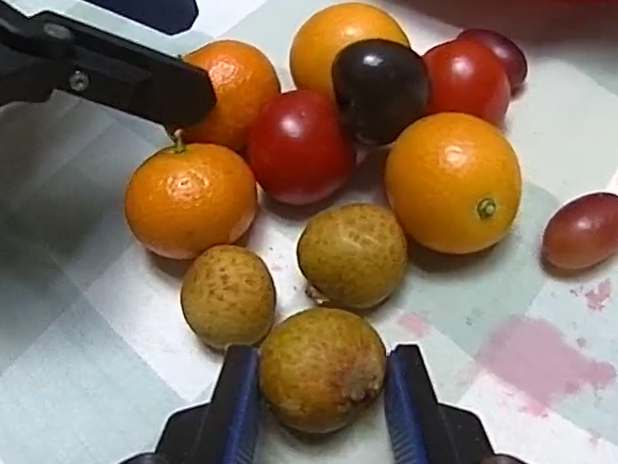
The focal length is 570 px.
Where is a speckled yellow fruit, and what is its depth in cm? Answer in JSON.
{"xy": [227, 296], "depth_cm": 13.4}
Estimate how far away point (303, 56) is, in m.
0.168
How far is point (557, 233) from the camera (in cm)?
13.8
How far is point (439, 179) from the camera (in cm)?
13.2
